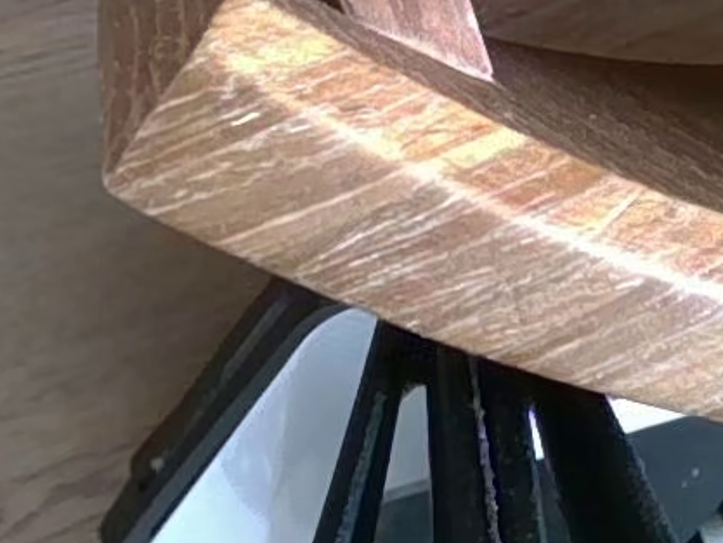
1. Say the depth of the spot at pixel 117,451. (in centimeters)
79 centimeters
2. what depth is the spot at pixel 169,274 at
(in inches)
30 inches
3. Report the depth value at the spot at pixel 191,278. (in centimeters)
76 centimeters
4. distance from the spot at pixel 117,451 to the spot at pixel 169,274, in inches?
5 inches
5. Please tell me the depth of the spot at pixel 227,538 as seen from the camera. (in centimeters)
52 centimeters
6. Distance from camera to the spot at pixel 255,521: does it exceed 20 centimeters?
yes
